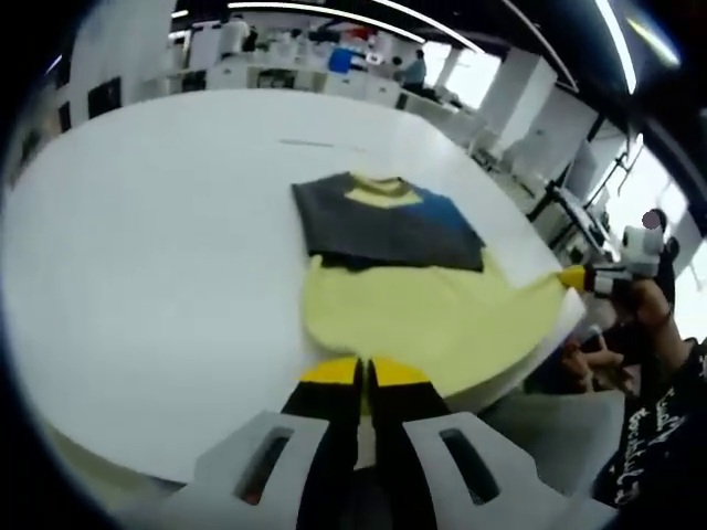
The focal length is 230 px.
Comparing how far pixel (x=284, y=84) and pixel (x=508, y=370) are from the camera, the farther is pixel (x=284, y=84).
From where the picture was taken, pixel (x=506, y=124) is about 292.9 centimetres away.
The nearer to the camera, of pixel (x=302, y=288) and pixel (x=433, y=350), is pixel (x=433, y=350).
